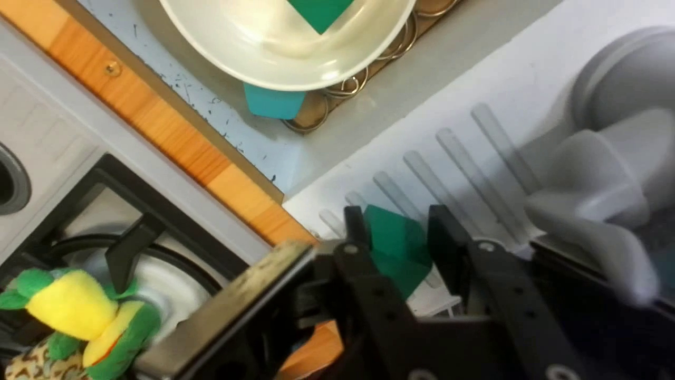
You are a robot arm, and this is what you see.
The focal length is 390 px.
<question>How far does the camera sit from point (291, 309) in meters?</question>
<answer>0.113 m.</answer>
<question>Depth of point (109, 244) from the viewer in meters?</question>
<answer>0.190 m.</answer>
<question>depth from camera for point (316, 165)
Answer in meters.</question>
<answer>0.215 m.</answer>
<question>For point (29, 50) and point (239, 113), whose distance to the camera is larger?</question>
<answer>Point (239, 113).</answer>
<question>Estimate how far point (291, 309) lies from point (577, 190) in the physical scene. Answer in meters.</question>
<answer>0.108 m.</answer>
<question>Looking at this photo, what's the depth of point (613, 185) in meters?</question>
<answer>0.129 m.</answer>
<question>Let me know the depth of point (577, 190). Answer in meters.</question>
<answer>0.137 m.</answer>
